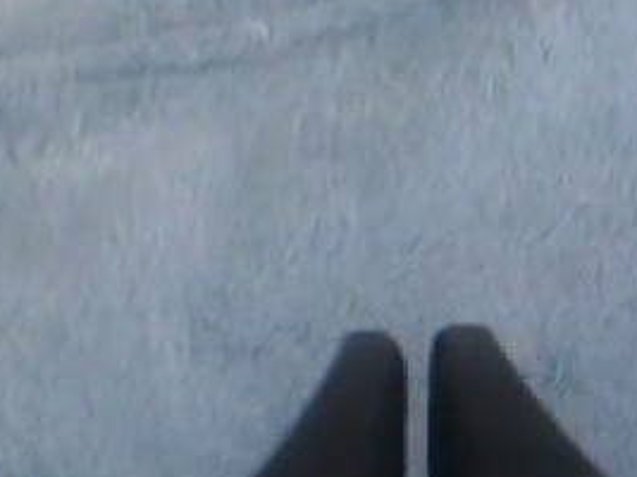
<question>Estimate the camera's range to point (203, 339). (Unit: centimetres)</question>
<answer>Depth: 21.5 cm.</answer>
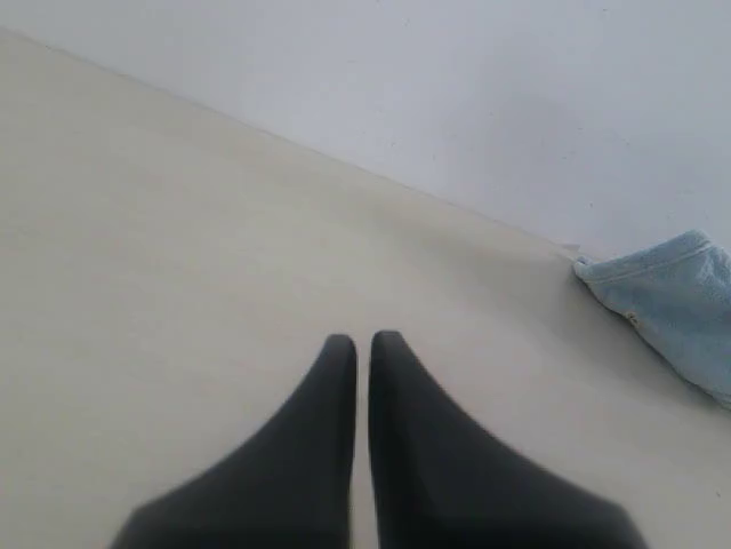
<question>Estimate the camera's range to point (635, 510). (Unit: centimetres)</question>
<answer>Depth: 37.1 cm.</answer>
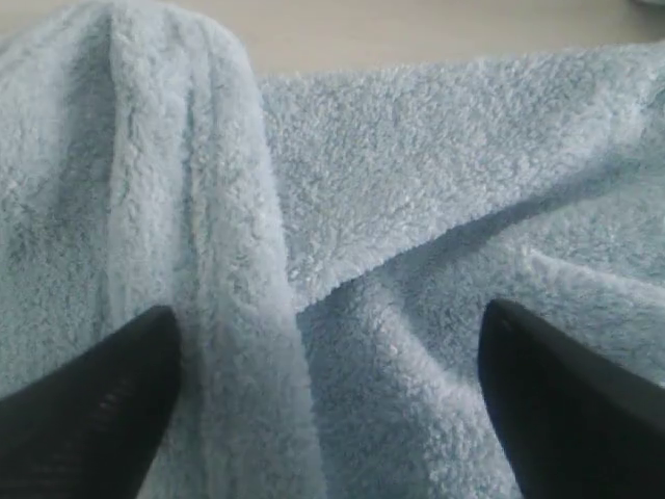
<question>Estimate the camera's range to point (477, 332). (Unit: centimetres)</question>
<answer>Depth: 15.1 cm.</answer>
